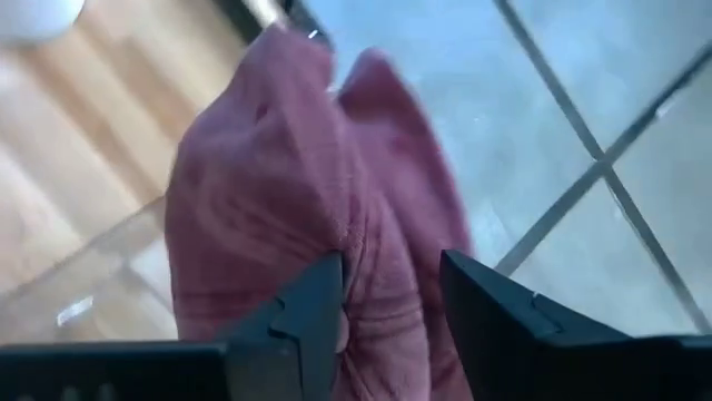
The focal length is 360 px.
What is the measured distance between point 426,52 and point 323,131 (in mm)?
1282

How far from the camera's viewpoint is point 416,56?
125.9cm

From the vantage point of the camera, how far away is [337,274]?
91mm

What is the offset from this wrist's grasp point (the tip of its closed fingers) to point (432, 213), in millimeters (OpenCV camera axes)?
(17, -14, 28)

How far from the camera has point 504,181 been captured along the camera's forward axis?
4.382ft

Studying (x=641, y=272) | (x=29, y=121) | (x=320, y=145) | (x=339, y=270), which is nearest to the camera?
(x=339, y=270)

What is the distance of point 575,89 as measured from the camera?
1.494m

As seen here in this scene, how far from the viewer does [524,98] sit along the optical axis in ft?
4.593

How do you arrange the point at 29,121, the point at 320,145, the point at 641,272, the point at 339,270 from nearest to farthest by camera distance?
the point at 339,270, the point at 320,145, the point at 29,121, the point at 641,272

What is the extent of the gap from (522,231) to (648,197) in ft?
2.357

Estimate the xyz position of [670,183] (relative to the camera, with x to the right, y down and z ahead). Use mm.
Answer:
(1418, -81, 1635)

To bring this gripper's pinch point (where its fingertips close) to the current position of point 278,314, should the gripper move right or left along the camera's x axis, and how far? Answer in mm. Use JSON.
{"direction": "left", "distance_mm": 25}

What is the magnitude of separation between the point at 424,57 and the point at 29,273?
1.251 metres

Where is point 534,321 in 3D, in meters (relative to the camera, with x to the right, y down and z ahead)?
(0.030, 0.021, 0.063)

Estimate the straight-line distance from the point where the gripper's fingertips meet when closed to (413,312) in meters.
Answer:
0.019

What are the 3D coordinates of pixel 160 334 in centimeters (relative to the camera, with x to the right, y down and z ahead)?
(-14.6, 9.8, 26.3)

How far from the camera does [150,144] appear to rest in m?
0.273

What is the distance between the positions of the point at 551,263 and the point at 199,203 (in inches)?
58.48

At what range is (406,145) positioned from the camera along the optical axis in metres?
0.148

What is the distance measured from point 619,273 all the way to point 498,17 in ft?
3.754

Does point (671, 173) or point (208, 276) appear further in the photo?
point (671, 173)

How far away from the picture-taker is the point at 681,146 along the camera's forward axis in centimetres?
168.7

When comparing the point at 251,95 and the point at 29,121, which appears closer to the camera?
the point at 251,95

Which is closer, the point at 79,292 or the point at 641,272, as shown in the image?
the point at 79,292

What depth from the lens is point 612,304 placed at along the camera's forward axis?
4.749ft

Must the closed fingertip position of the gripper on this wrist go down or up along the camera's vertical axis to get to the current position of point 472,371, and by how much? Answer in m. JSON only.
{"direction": "down", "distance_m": 0.021}

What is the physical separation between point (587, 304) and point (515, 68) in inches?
38.04
